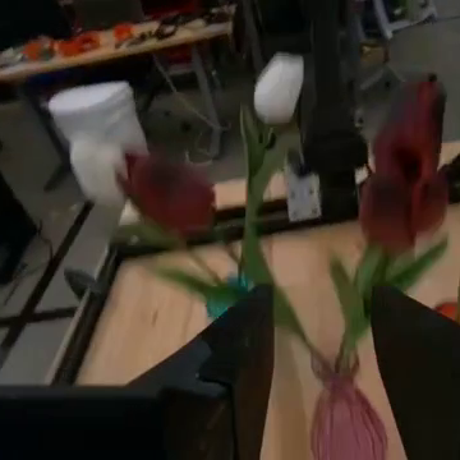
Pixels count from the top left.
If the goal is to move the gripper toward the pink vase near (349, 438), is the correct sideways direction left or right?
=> right
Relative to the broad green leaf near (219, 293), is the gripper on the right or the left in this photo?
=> right
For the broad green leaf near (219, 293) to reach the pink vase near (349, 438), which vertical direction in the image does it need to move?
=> down
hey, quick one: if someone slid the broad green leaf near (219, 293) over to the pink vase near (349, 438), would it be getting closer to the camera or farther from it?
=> farther
